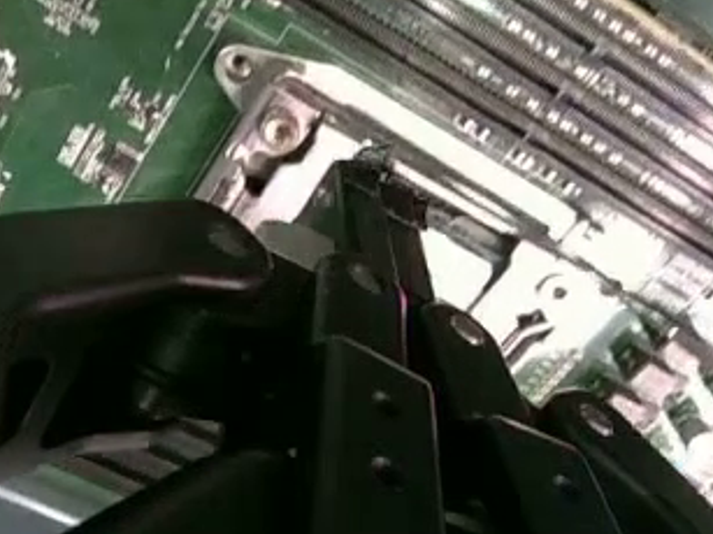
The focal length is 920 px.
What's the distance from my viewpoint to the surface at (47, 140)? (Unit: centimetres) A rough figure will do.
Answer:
18cm
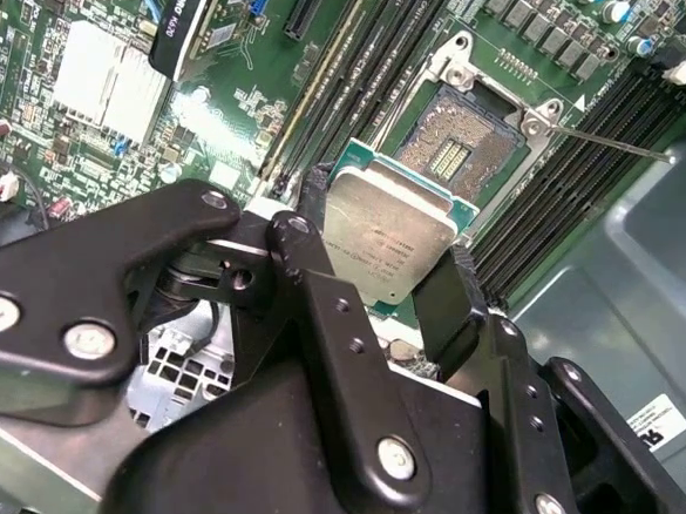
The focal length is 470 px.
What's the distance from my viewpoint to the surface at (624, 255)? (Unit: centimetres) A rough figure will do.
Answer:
23cm
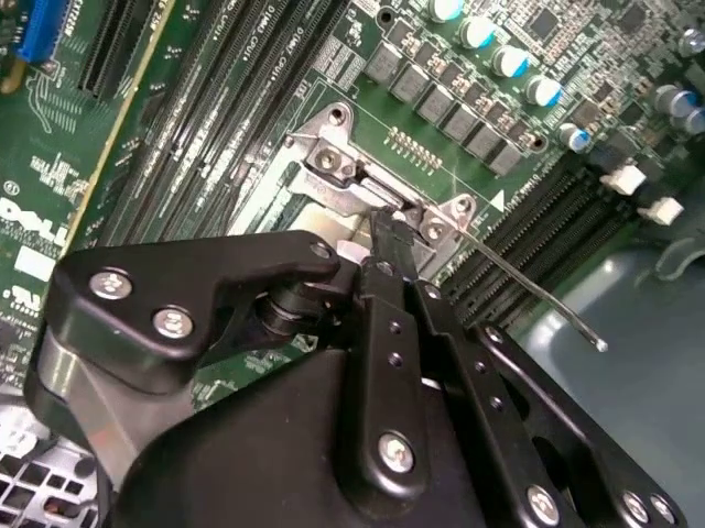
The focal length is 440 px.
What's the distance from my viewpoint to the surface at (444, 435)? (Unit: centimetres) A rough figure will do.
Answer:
8cm
